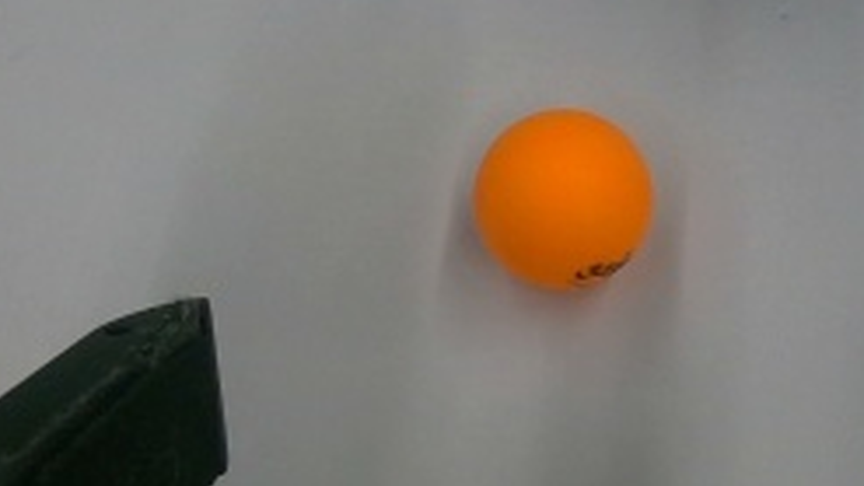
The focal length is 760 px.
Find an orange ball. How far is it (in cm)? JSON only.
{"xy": [564, 187], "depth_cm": 15.7}
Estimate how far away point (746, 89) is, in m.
0.204
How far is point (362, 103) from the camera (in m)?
0.212
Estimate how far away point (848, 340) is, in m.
0.182
